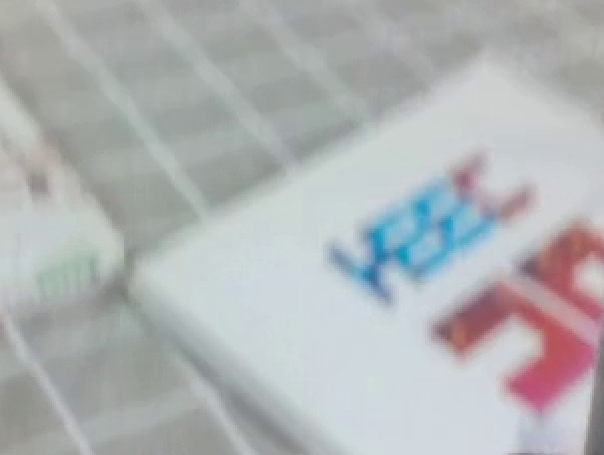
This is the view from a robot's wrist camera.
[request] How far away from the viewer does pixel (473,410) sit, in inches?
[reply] Depth: 17.1 in.
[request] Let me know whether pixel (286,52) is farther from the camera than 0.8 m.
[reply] No
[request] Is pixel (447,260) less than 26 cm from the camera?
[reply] No
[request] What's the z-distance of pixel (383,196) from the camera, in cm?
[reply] 52.1 cm.
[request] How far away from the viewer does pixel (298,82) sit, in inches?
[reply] The camera is 22.8 in from pixel (298,82).
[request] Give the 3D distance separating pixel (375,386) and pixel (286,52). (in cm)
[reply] It comes to 21.7 cm.
